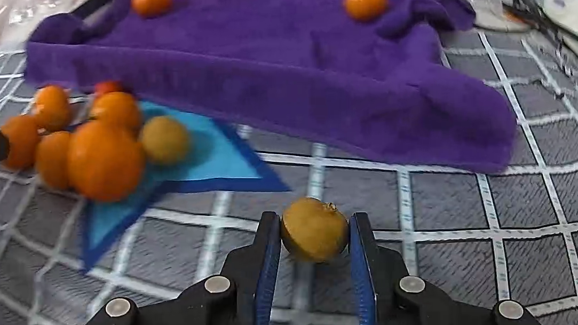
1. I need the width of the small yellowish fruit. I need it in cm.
roughly 2.3 centimetres
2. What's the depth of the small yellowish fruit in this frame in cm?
The depth is 10.7 centimetres.
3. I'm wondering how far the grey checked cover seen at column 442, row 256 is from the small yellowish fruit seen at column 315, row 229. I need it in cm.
About 6.0 centimetres, straight-line.
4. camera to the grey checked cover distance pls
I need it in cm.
12.6 centimetres.
